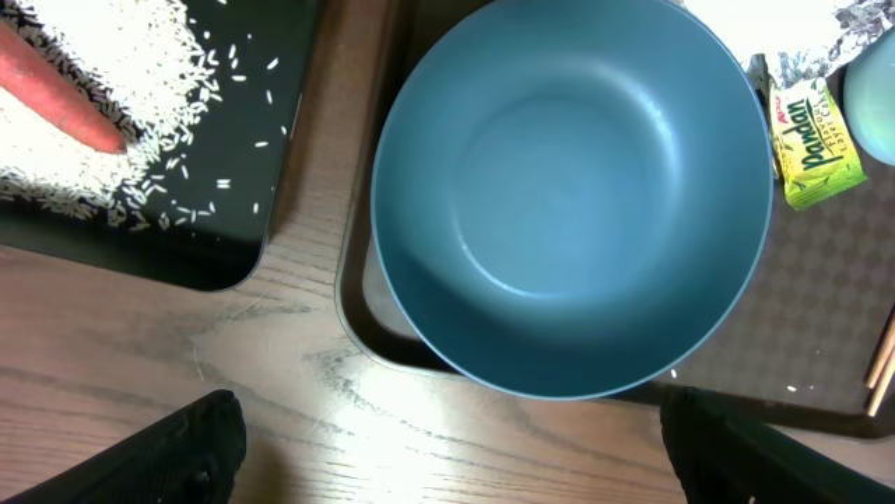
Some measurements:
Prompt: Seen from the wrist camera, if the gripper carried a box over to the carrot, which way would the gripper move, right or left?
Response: Left

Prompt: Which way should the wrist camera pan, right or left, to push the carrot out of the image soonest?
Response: Right

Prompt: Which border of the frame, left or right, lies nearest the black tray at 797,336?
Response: Right

